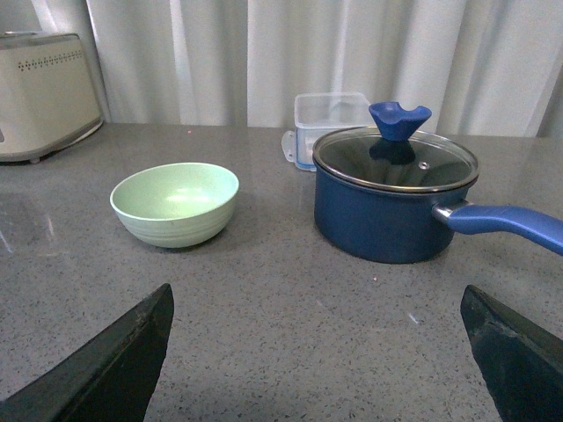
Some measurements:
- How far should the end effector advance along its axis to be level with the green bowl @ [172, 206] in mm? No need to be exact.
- 301 millimeters.
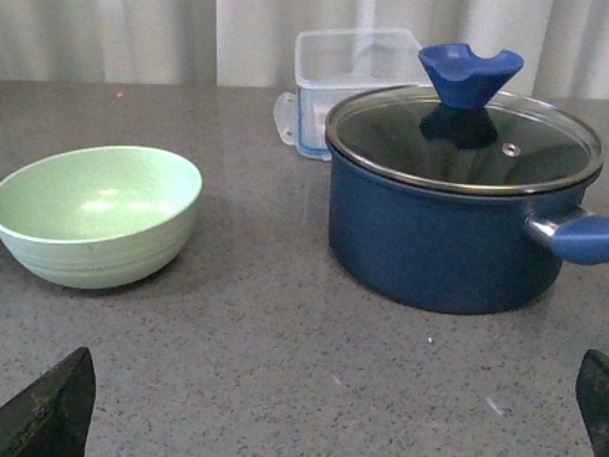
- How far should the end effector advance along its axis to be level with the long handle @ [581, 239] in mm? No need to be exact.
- 170 millimeters.
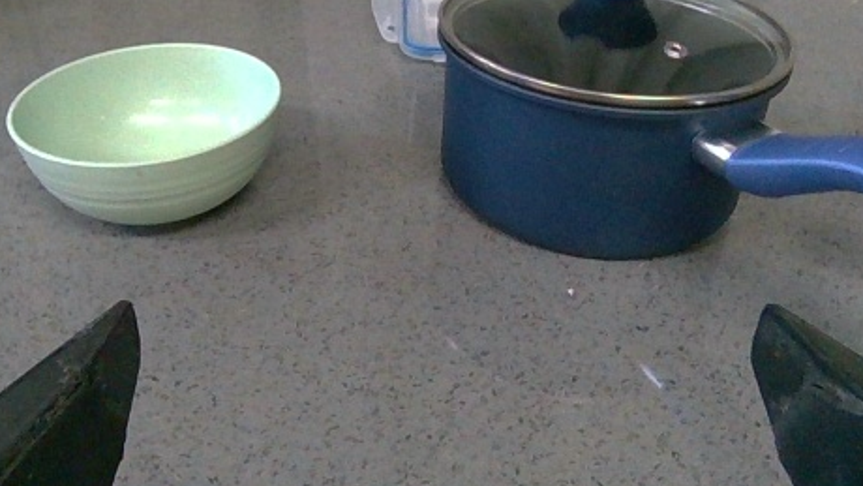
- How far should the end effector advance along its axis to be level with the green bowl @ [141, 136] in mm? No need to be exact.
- 302 millimeters.
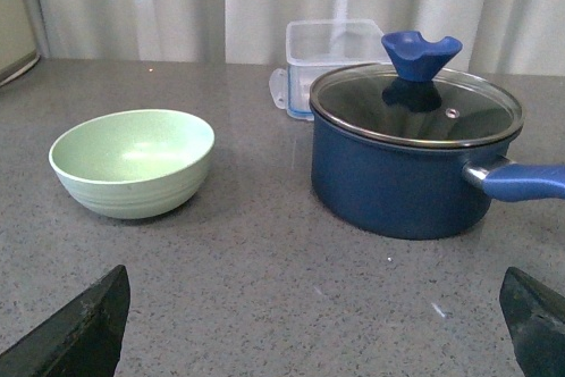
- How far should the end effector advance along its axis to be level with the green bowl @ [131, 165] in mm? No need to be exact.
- 303 millimeters.
